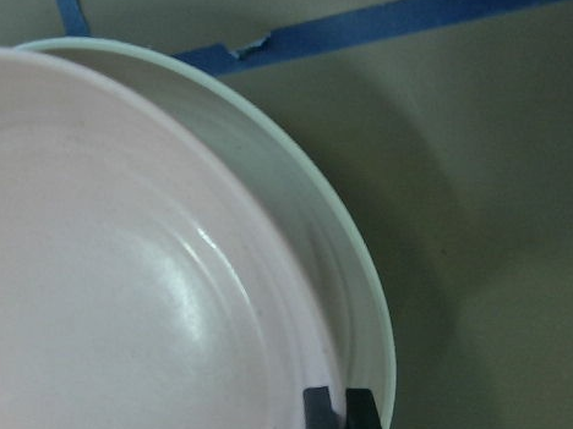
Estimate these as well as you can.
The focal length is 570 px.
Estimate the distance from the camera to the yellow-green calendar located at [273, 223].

not found

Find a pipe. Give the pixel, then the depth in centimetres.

no pipe in this image

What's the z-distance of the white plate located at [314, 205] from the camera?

around 16.6 centimetres

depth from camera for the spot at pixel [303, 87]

around 17.8 centimetres

